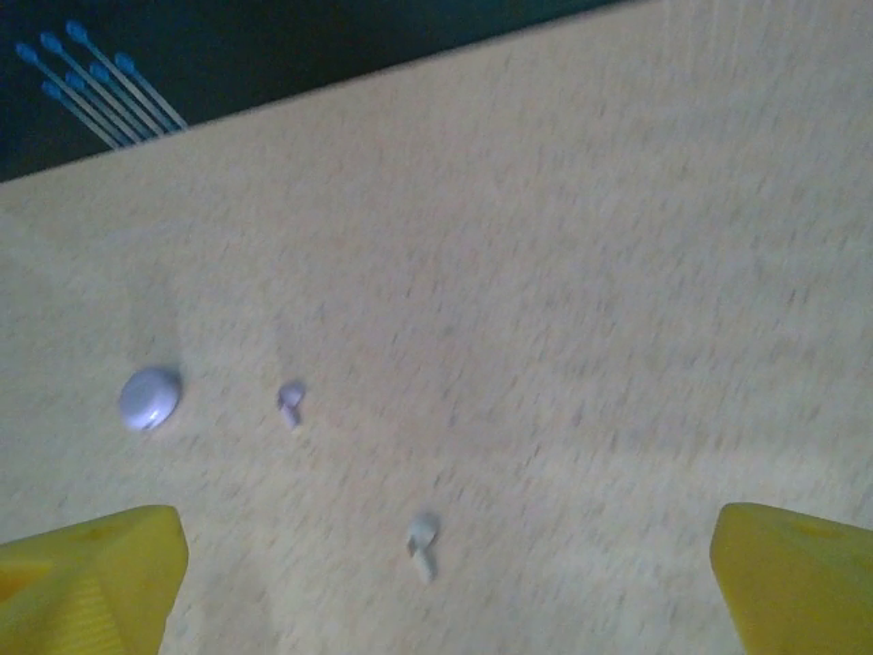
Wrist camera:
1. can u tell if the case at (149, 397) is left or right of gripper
left
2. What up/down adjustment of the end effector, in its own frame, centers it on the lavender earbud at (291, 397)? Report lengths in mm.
down by 135 mm
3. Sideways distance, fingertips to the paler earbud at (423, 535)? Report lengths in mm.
left by 11 mm
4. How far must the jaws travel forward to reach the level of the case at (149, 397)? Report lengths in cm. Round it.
27 cm
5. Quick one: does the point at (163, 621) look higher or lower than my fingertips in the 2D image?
lower
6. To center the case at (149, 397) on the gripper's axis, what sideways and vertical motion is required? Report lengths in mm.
left by 222 mm, down by 150 mm
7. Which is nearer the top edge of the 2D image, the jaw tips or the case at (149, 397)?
the case at (149, 397)
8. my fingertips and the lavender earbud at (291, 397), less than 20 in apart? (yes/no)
yes
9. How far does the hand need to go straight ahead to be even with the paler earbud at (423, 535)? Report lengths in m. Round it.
0.15 m
